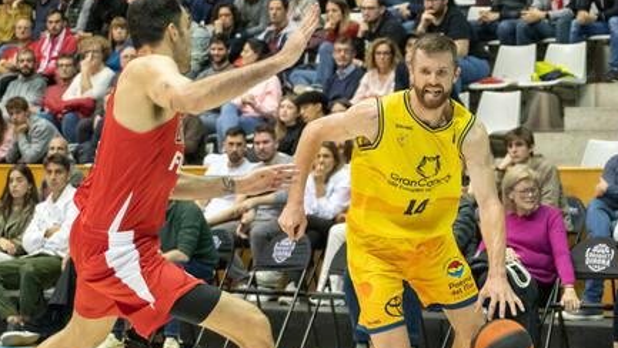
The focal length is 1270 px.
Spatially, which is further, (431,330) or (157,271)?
(431,330)

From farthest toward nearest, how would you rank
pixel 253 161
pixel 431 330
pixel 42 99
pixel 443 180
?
pixel 42 99 > pixel 253 161 > pixel 431 330 > pixel 443 180

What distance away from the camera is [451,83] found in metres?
5.39

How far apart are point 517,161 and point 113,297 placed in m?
5.23

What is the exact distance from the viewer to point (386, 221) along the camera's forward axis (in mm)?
5503

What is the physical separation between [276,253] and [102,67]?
4.08 m

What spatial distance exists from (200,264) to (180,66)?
5158mm

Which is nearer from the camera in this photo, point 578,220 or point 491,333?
point 491,333

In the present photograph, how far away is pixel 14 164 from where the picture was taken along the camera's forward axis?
11.8m

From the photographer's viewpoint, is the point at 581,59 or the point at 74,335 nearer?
the point at 74,335

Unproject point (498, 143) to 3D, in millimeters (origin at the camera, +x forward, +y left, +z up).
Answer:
(11307, -1682, 271)

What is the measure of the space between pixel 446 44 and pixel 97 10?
9.60 meters

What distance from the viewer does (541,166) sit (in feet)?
29.7

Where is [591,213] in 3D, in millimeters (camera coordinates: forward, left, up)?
(9089, -2014, -281)

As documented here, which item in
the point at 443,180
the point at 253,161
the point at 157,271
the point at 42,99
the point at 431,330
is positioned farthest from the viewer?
the point at 42,99

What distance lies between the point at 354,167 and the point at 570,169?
4.34m

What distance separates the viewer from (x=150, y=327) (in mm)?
4568

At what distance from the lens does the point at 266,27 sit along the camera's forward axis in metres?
13.2

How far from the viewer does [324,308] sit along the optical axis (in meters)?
9.70

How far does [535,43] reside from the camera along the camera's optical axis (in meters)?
12.0

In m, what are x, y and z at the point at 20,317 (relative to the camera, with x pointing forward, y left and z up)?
(10.25, 2.34, -1.17)

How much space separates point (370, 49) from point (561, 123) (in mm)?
1923

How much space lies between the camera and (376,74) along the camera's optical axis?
11056mm
